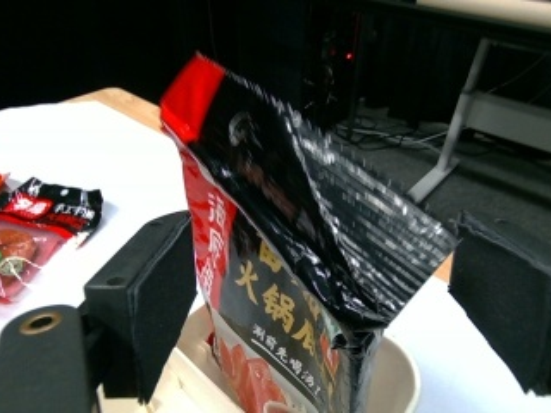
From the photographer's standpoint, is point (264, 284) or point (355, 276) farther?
point (264, 284)

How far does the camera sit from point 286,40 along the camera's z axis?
1.52 meters

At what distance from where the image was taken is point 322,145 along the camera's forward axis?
0.324ft

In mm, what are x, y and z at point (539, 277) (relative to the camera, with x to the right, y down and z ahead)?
(49, 13, 67)

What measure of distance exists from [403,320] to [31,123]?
1.881ft

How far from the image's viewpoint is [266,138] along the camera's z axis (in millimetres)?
111

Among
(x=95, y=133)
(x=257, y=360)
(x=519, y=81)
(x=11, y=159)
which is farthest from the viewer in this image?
(x=519, y=81)

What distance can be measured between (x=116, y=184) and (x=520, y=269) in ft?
1.45

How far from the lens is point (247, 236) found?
5.29 inches

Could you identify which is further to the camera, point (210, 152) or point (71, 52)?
point (71, 52)

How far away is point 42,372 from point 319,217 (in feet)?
0.21

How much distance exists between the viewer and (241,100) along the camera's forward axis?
123 millimetres

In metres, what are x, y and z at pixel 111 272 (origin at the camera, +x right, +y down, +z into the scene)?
(-0.031, 0.012, 0.071)

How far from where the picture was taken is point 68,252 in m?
0.36

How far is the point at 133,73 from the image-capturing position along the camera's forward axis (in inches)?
57.27

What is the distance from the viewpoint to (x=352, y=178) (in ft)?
0.31

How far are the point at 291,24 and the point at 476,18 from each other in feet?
2.69
